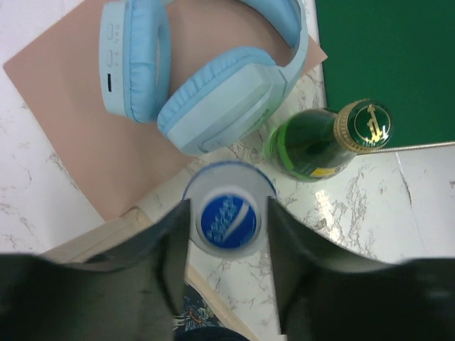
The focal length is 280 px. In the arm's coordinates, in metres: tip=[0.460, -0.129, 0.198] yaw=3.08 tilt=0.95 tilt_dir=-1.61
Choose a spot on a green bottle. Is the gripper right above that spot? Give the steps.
Green bottle: pixel (313, 145)
Where the gripper would land: (228, 206)
Error right in the image ≈ 0.058 m
Error up in the image ≈ 0.039 m
Image right, in the arm's axes = (cos(yaw), sin(yaw)) = (cos(3.08), sin(3.08)) = (-0.998, 0.062)
Image up, in the arm's axes = (-sin(yaw), cos(yaw)) = (-0.062, -0.998)
Move = error right × image right + error up × image up = 0.058 × (-0.998, 0.062) + 0.039 × (-0.062, -0.998) = (-0.060, -0.035) m
Target = tip + move = (0.460, -0.129) + (-0.060, -0.035) = (0.400, -0.164) m
Distance to move = √((-0.060)² + (-0.035)²) = 0.069 m
Lined up (within 0.02 m)? 0.069 ≥ 0.02, so no
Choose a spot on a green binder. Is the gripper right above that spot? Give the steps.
Green binder: pixel (389, 49)
Where the gripper would land: (228, 206)
Error right in the image ≈ 0.172 m
Error up in the image ≈ 0.162 m
Image right, in the arm's axes = (cos(yaw), sin(yaw)) = (cos(3.08), sin(3.08)) = (-0.998, 0.062)
Image up, in the arm's axes = (-sin(yaw), cos(yaw)) = (-0.062, -0.998)
Move = error right × image right + error up × image up = 0.172 × (-0.998, 0.062) + 0.162 × (-0.062, -0.998) = (-0.182, -0.151) m
Target = tip + move = (0.460, -0.129) + (-0.182, -0.151) = (0.278, -0.280) m
Distance to move = √((-0.182)² + (-0.151)²) = 0.236 m
Lined up (within 0.02 m)? 0.236 ≥ 0.02, so no
